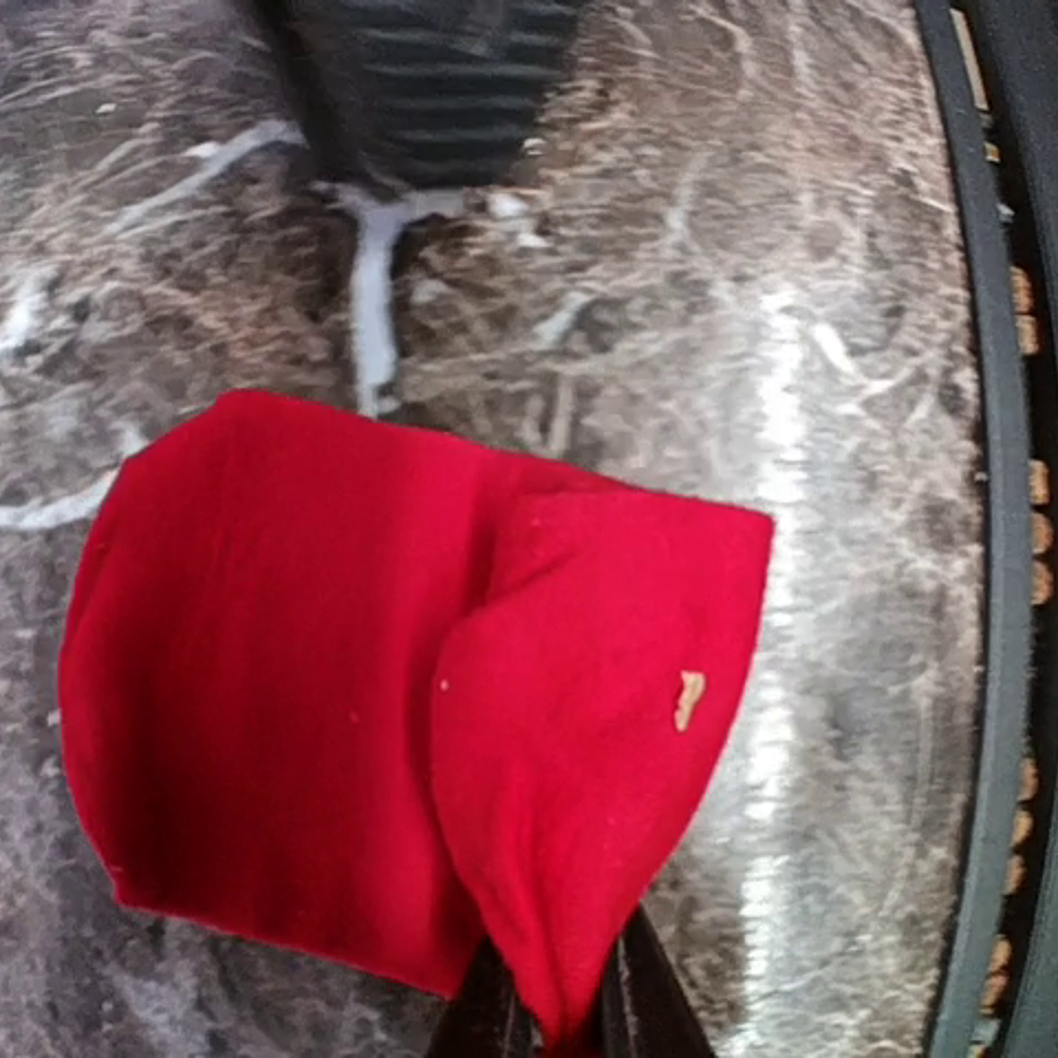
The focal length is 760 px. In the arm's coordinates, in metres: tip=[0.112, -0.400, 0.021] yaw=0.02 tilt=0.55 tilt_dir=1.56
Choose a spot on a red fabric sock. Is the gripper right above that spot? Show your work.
Red fabric sock: pixel (400, 684)
Going straight down, the gripper lands at: (566, 926)
Gap right in the image ~ -0.022 m
Gap up in the image ~ 0.032 m
Image right, in the arm's axes = (cos(yaw), sin(yaw)) = (cos(0.02), sin(0.02)) = (1.000, 0.020)
Image up, in the arm's axes = (-sin(yaw), cos(yaw)) = (-0.020, 1.000)
Move = gap right * image right + gap up * image up = -0.022 * (1.000, 0.020) + 0.032 * (-0.020, 1.000) = (-0.023, 0.032) m
New position = tip + move = (0.112, -0.400) + (-0.023, 0.032) = (0.089, -0.368) m
Length of the move = sqrt((-0.023)**2 + 0.032**2) = 0.039 m
Lined up (within 0.02 m)? 0.039 >= 0.02, so no
